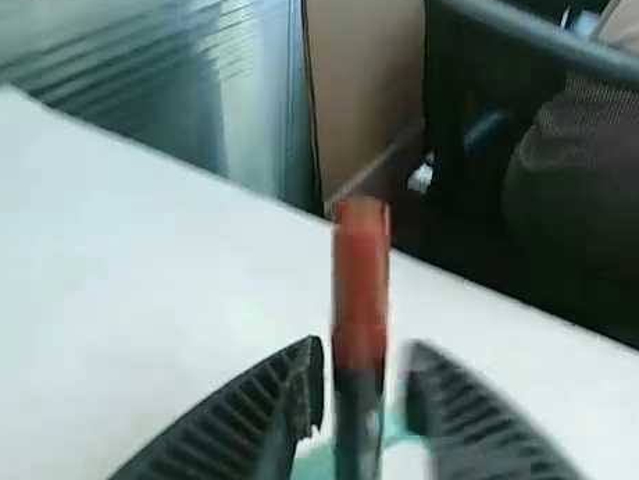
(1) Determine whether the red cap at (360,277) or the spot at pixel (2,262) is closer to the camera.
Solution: The red cap at (360,277).
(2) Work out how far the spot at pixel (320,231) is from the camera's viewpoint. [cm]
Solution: 54.1 cm.
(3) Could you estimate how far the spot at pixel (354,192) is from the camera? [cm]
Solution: 134.2 cm.
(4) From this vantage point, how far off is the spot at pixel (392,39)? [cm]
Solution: 130.4 cm.
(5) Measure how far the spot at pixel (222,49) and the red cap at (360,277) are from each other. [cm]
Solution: 98.0 cm.
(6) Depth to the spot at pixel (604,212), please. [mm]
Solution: 618 mm.
